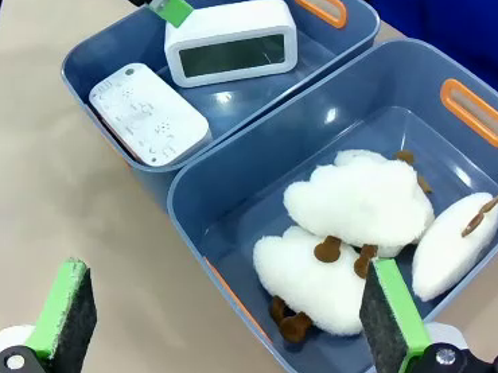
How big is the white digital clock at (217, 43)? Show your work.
Physical size ≈ 13.1 cm
Edges: (166, 52), (295, 32)
Size in pixels = √((295 − 166)² + (52 − 32)²) = 131 px
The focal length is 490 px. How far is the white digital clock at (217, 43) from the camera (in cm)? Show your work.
Distance from the camera = focal length × physical size ÷ size in pixels = 490 × 13.1 ÷ 131 = 49.0 cm
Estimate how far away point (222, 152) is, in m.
0.38
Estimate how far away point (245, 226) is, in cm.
42.8
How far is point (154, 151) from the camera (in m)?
0.42
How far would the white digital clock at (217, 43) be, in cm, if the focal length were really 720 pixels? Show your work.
Distance from the camera = focal length × physical size ÷ size in pixels = 720 × 13.1 ÷ 131 = 72.0 cm
